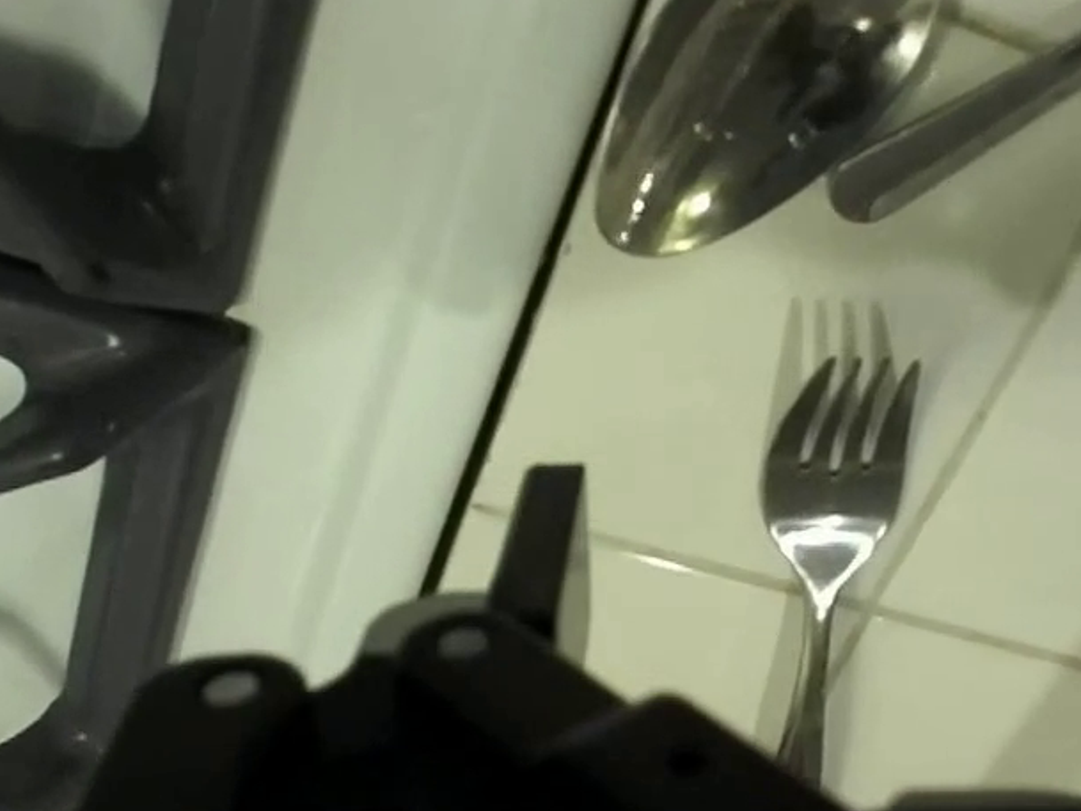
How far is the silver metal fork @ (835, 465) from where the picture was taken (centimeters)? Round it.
approx. 23 cm
